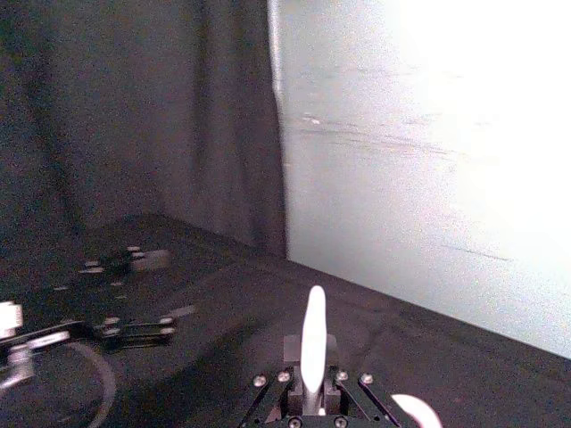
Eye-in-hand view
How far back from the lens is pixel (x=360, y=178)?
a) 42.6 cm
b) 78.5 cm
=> b) 78.5 cm
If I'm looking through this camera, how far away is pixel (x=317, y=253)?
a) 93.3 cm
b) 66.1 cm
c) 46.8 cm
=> a) 93.3 cm
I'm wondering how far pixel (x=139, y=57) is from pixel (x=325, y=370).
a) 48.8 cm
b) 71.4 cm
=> b) 71.4 cm
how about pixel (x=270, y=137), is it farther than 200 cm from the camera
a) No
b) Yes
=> a) No
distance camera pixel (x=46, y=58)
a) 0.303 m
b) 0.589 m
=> b) 0.589 m
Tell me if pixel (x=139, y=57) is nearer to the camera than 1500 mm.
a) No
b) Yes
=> b) Yes
